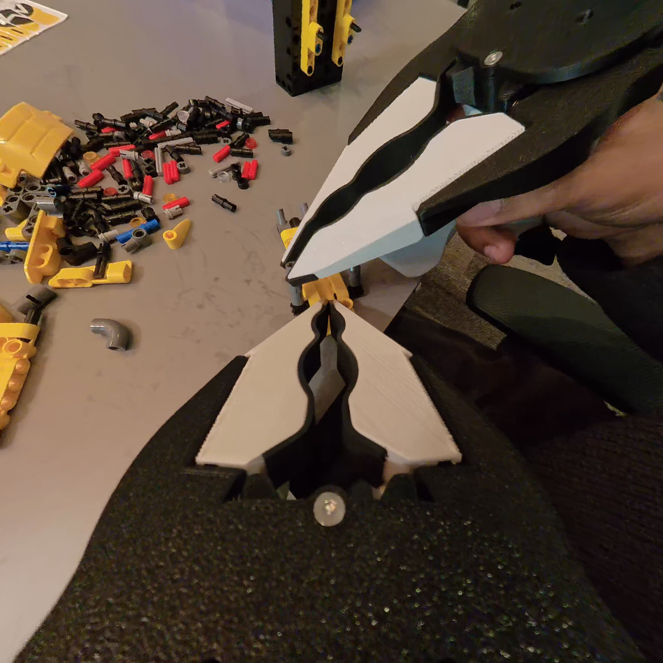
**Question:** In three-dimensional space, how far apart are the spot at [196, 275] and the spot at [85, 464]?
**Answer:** 103 mm.

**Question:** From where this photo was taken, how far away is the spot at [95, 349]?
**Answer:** 139 mm.

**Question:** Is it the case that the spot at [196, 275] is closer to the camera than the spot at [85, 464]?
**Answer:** No.

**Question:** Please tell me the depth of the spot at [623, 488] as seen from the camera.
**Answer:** 140 mm.

